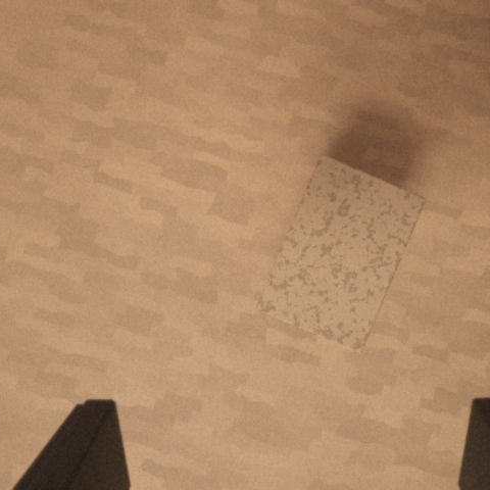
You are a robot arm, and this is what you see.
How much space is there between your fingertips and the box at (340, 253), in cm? It measures 13.8 centimeters.
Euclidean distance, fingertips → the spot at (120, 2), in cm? Roughly 32.1 centimeters.
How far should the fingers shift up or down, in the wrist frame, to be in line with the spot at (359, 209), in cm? Nudge it 1.3 centimeters up.
